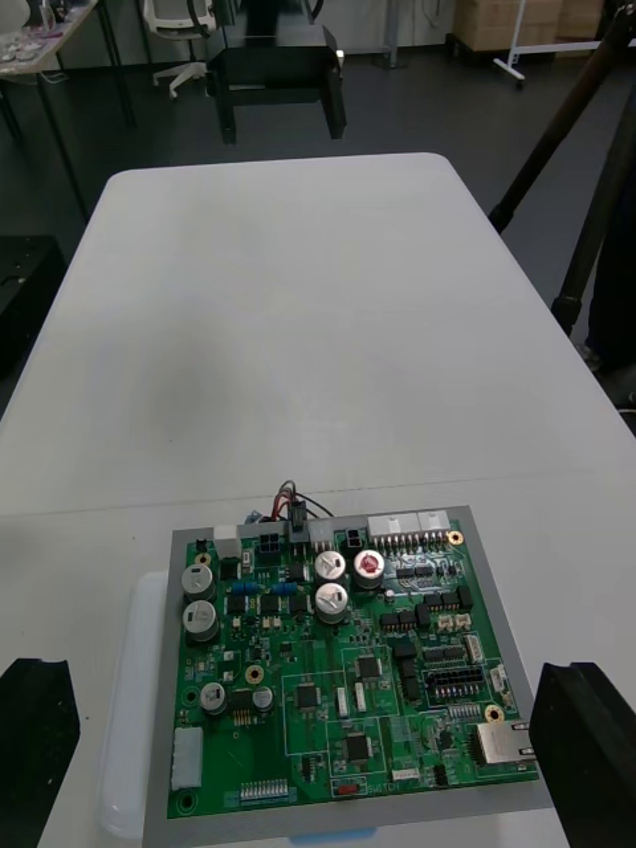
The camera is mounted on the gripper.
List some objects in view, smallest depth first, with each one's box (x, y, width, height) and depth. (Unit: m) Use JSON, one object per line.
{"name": "gray metal plate", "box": [143, 506, 408, 342], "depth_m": 0.231}
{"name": "green circuit board", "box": [167, 521, 371, 298], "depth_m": 0.261}
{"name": "black tripod", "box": [489, 4, 147, 331], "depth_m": 0.967}
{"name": "white office chair", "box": [143, 0, 73, 99], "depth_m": 3.628}
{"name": "cardboard box", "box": [453, 0, 109, 52], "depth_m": 3.982}

